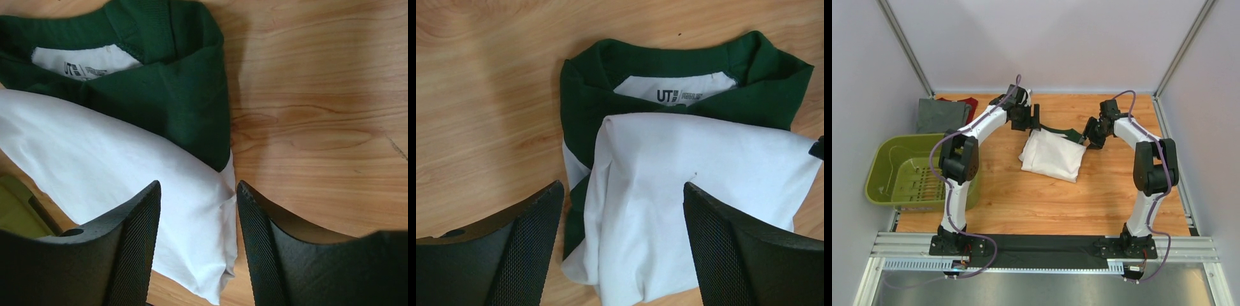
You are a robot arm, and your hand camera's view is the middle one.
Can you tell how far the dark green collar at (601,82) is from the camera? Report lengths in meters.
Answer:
0.183 meters.
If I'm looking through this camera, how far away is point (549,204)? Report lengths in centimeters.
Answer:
12.2 centimeters.
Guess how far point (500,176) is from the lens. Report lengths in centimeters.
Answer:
19.5 centimeters.
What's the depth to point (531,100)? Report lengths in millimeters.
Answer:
187 millimeters.
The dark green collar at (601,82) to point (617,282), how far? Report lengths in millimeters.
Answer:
170 millimeters.
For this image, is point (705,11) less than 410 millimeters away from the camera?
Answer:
Yes.
